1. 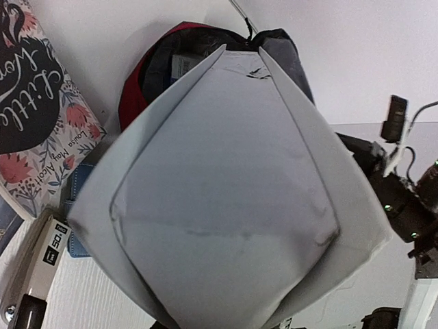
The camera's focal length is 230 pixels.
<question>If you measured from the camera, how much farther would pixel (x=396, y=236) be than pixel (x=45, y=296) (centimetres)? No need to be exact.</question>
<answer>Approximately 42 cm.</answer>
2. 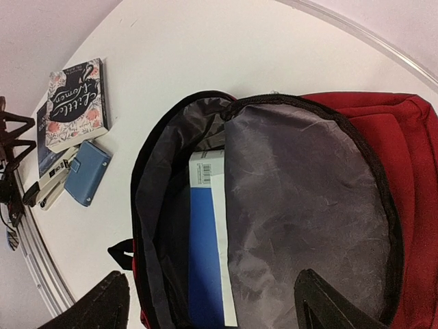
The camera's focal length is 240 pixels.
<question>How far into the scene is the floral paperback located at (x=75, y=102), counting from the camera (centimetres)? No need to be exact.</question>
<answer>The floral paperback located at (x=75, y=102) sits about 41 cm away.</answer>
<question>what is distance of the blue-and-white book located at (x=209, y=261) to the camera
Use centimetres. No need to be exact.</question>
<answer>Looks like 28 cm.</answer>
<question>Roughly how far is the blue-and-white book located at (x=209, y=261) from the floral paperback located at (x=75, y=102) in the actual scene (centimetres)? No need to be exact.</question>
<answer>~39 cm</answer>
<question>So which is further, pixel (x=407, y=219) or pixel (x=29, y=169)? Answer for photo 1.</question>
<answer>It would be pixel (x=407, y=219).</answer>
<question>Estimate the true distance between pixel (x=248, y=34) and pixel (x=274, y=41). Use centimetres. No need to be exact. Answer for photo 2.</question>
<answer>Around 5 cm.</answer>
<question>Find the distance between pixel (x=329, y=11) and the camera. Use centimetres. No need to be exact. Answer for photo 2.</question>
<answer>The depth is 34 cm.</answer>
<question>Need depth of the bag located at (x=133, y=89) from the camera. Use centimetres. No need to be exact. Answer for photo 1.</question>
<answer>The camera is 26 cm from the bag located at (x=133, y=89).</answer>
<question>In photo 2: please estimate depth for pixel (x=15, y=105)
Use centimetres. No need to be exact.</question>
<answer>It's about 51 cm away.</answer>
